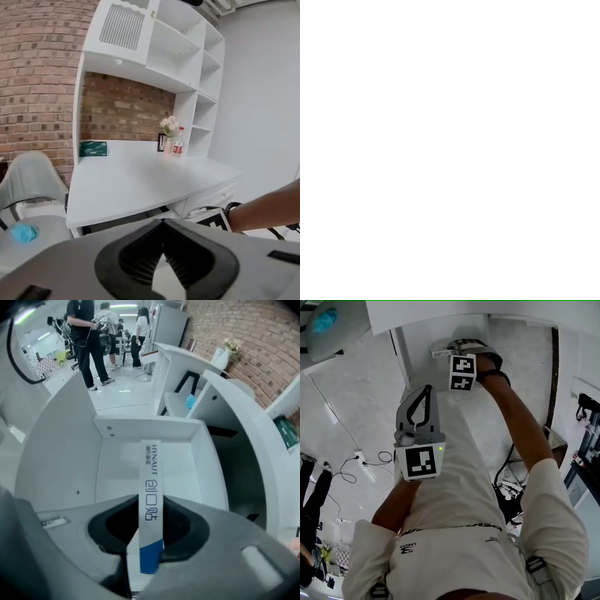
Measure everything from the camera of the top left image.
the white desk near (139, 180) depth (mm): 459
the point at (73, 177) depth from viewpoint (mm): 412
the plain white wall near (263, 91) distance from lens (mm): 747
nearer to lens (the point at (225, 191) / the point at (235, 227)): point at (235, 227)
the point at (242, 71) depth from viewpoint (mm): 908
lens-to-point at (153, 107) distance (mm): 977
